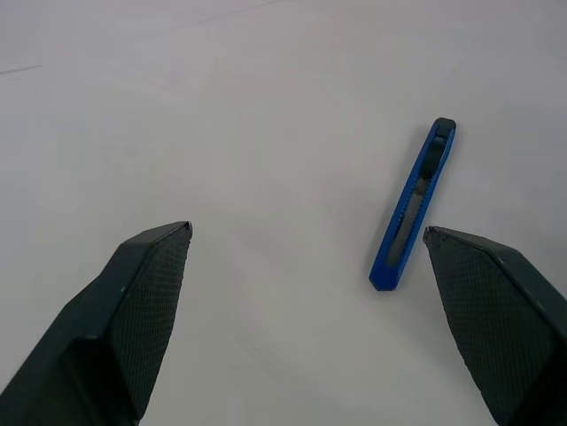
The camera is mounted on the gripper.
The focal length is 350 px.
**Looking at the cutter, how wide is it, in centimetres?**
About 1.6 cm, judging by the image.

